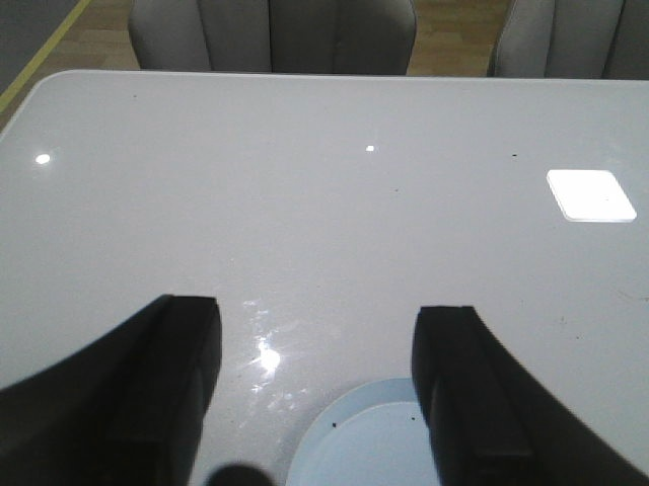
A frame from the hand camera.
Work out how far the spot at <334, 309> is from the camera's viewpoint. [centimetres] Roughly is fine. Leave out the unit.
45
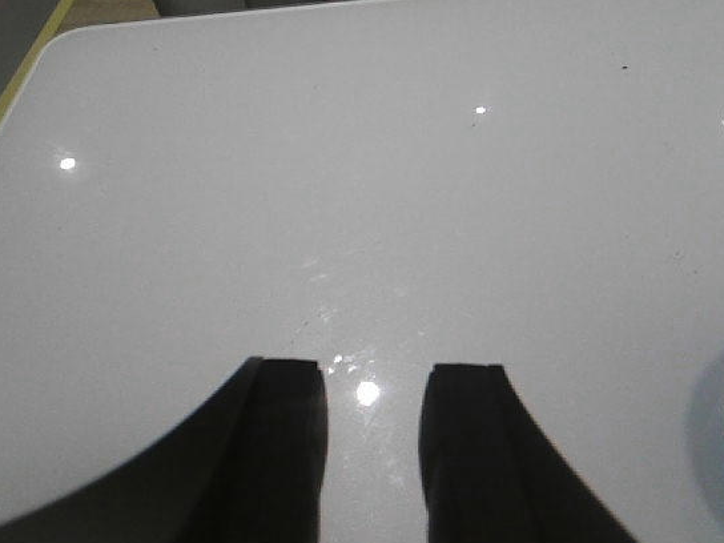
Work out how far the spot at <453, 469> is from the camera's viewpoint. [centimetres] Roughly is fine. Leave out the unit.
9
